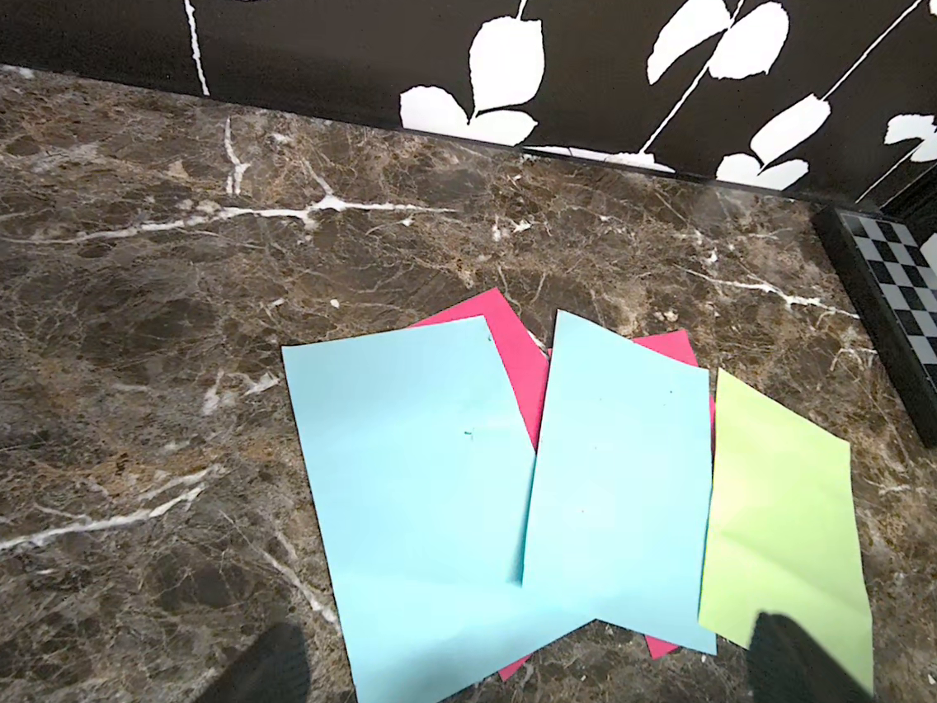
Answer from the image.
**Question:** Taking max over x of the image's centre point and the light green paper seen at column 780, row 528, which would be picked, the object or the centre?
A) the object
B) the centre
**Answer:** A

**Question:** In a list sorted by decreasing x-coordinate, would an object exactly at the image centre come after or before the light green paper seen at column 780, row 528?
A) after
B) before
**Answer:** A

